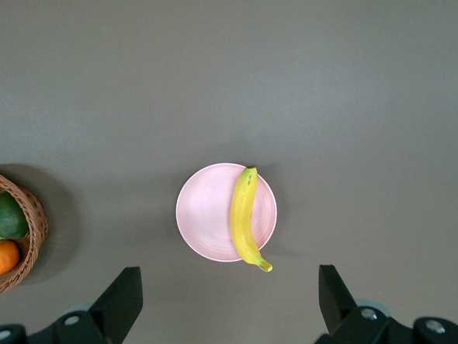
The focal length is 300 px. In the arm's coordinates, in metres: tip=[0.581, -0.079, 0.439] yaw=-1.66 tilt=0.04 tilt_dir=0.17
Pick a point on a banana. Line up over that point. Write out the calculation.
Banana: pixel (244, 196)
Going straight down, the gripper lands at: (245, 178)
Offset right in the image ≈ -0.002 m
Offset up in the image ≈ -0.033 m
Image right, in the arm's axes = (cos(yaw), sin(yaw)) = (cos(-1.66), sin(-1.66)) = (-0.089, -0.996)
Image up, in the arm's axes = (-sin(yaw), cos(yaw)) = (0.996, -0.089)
Move = offset right * image right + offset up * image up = -0.002 * (-0.089, -0.996) + (-0.033) * (0.996, -0.089) = (-0.033, 0.005) m
New position = tip + move = (0.581, -0.079) + (-0.033, 0.005) = (0.548, -0.074) m
Length of the move = sqrt((-0.033)^2 + 0.005^2) = 0.033 m
Lined up already (within 0.02 m)? 0.033 >= 0.02, so no
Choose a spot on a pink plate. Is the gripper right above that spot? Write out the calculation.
Pink plate: pixel (204, 199)
Going straight down, the gripper lands at: (245, 178)
Offset right in the image ≈ -0.082 m
Offset up in the image ≈ -0.048 m
Image right, in the arm's axes = (cos(yaw), sin(yaw)) = (cos(-1.66), sin(-1.66)) = (-0.089, -0.996)
Image up, in the arm's axes = (-sin(yaw), cos(yaw)) = (0.996, -0.089)
Move = offset right * image right + offset up * image up = -0.082 * (-0.089, -0.996) + (-0.048) * (0.996, -0.089) = (-0.041, 0.086) m
New position = tip + move = (0.581, -0.079) + (-0.041, 0.086) = (0.540, 0.007) m
Length of the move = sqrt((-0.041)^2 + 0.086^2) = 0.095 m
Lined up (within 0.02 m)? 0.095 >= 0.02, so no
